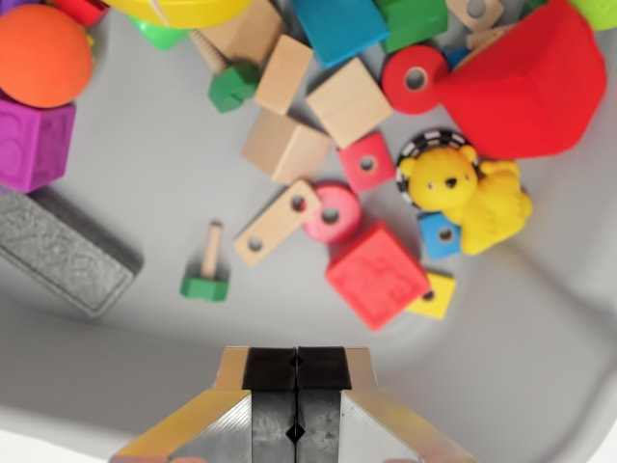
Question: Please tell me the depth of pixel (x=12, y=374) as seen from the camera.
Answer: approximately 33.5 centimetres

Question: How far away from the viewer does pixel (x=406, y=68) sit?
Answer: approximately 33.9 centimetres

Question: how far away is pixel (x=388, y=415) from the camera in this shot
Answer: approximately 8.9 centimetres

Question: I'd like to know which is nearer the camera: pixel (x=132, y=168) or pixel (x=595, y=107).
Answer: pixel (x=595, y=107)

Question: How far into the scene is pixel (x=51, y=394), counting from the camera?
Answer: approximately 33.0 centimetres

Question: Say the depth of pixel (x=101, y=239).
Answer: approximately 37.6 centimetres

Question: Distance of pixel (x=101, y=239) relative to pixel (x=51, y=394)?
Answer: approximately 11.4 centimetres

